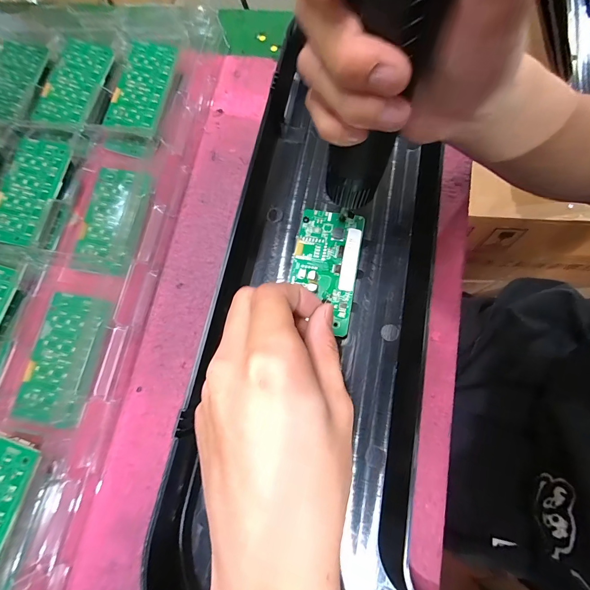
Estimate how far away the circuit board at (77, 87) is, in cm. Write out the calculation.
Endpoints: (94, 42), (54, 124)
True span ≈ 8.6 cm
Apparent span = sqrt((94 - 54)^2 + (124 - 42)^2) = 91 px
Focal length ≈ 330 px
Distance from the camera = focal length * true span / apparent span = 330 * 8.6 / 91 = 31.2 cm
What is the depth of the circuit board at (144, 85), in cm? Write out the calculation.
Endpoints: (156, 42), (128, 127)
True span ≈ 8.1 cm
Apparent span = sqrt((156 - 128)^2 + (127 - 42)^2) = 89 px
Distance from the camera = focal length * true span / apparent span = 330 * 8.1 / 89 = 30.0 cm
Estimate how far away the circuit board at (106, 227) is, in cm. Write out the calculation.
Endpoints: (128, 170), (98, 272)
True span ≈ 8.9 cm
Apparent span = sqrt((128 - 98)^2 + (272 - 170)^2) = 106 px
Distance from the camera = focal length * true span / apparent span = 330 * 8.9 / 106 = 27.7 cm
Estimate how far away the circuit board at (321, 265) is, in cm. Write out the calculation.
Endpoints: (355, 215), (336, 337)
True span ≈ 9.2 cm
Apparent span = sqrt((355 - 336)^2 + (337 - 215)^2) = 123 px
Distance from the camera = focal length * true span / apparent span = 330 * 9.2 / 123 = 24.7 cm
